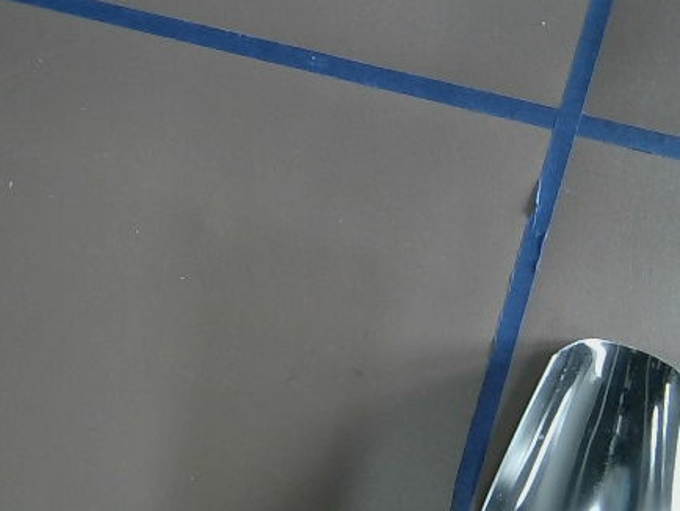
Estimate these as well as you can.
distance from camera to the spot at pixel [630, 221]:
332 millimetres
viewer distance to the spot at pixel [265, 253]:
350 millimetres
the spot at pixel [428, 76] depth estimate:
345 millimetres
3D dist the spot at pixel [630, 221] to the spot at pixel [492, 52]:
100 millimetres
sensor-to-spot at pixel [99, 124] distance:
361 millimetres
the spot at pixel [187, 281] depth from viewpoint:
353 millimetres
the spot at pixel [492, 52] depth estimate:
342 millimetres
